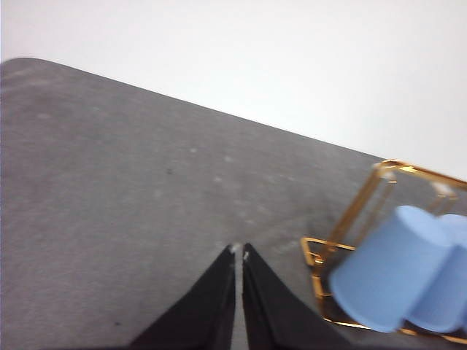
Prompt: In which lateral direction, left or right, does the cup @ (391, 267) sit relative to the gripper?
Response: right

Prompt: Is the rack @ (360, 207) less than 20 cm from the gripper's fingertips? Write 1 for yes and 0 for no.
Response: 0

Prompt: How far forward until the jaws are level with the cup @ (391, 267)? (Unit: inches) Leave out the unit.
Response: 6.1

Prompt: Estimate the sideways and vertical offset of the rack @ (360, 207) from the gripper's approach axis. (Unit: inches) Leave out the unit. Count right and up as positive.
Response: 5.2, -3.6

